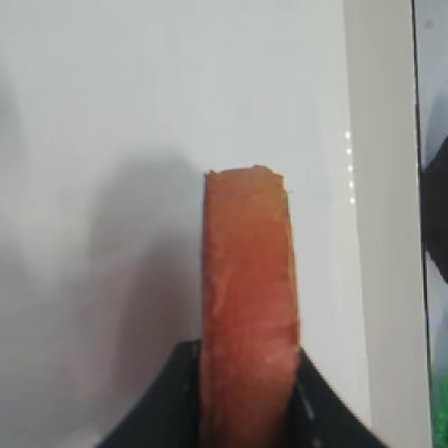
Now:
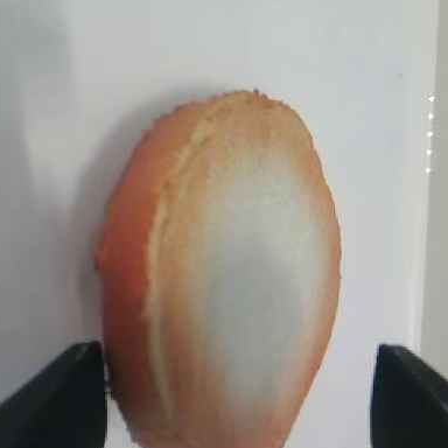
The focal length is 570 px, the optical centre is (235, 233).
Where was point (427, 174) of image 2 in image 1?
[356, 219]
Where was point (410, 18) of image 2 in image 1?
[320, 74]
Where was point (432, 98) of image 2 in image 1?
[352, 147]
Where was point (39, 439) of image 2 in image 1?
on the gripper
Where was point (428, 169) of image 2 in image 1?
[357, 214]
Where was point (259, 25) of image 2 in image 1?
[168, 91]
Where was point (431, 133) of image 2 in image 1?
[355, 180]
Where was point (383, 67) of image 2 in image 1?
[299, 121]
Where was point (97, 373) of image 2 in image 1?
on the gripper
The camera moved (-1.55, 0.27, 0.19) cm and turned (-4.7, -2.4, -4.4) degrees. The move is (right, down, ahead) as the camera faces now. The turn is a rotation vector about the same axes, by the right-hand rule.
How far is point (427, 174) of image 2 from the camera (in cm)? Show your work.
In image 1: (356, 219)
Lens distortion: small
With the camera's turn undone = (356, 219) rotated by (4.7, 2.4, 4.4) degrees = (384, 182)
Parallax in x = 384 - 427 = -43 px
Pixels from centre = 384 - 235 = 149 px
Depth = (focal length · move right - pixels from centre · move ahead) / parallax = (570 · (-1.55) - 149 · 0.19) / (-43) = (-883.5 - 28.31) / (-43) = -911.81 / (-43) = 21.2 cm
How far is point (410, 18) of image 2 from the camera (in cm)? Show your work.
In image 1: (320, 74)
Lens distortion: small
With the camera's turn undone = (320, 74) rotated by (4.7, 2.4, 4.4) degrees = (361, 29)
Parallax in x = 361 - 410 = -49 px
Pixels from centre = 361 - 235 = 126 px
Depth = (focal length · move right - pixels from centre · move ahead) / parallax = (570 · (-1.55) - 126 · 0.19) / (-49) = (-883.5 - 23.94) / (-49) = -907.44 / (-49) = 18.5 cm
